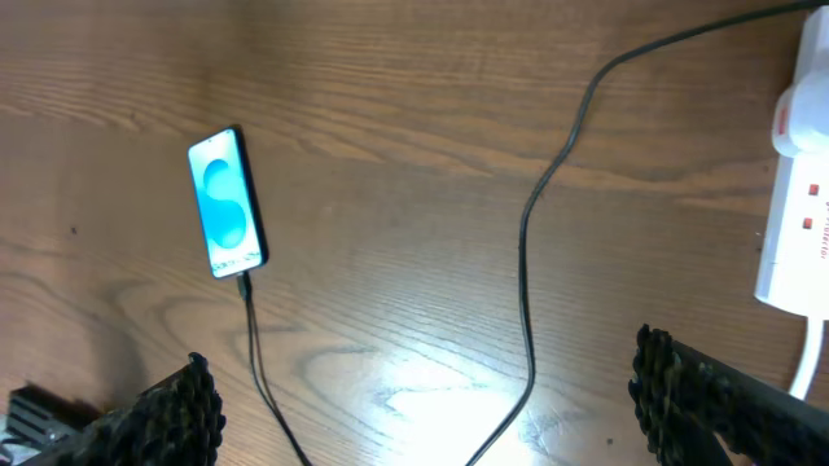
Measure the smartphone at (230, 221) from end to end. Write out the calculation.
Real span ≈ 15.4 cm
Edges: (212, 136), (241, 270)
Apparent span = √((241 − 212)² + (270 − 136)²) = 137 px
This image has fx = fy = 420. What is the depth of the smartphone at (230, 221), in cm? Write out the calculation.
Depth = focal length × real span ÷ apparent span = 420 × 15.4 ÷ 137 = 47.2 cm
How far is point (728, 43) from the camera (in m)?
0.309
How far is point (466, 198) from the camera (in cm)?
37.9
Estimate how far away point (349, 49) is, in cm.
42.0
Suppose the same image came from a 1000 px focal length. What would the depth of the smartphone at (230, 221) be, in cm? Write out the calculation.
Depth = focal length × real span ÷ apparent span = 1000 × 15.4 ÷ 137 = 112.4 cm
